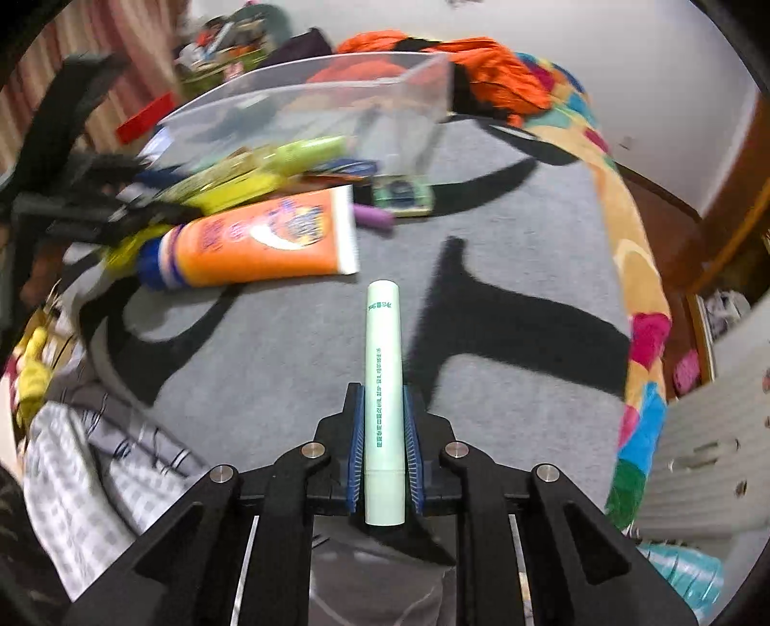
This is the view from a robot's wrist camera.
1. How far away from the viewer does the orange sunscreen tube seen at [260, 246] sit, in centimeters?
14.2 centimeters.
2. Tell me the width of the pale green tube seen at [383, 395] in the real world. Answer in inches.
0.6 inches.
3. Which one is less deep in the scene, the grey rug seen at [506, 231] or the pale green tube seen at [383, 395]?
The pale green tube.
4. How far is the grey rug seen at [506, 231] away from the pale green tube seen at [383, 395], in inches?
4.9 inches.
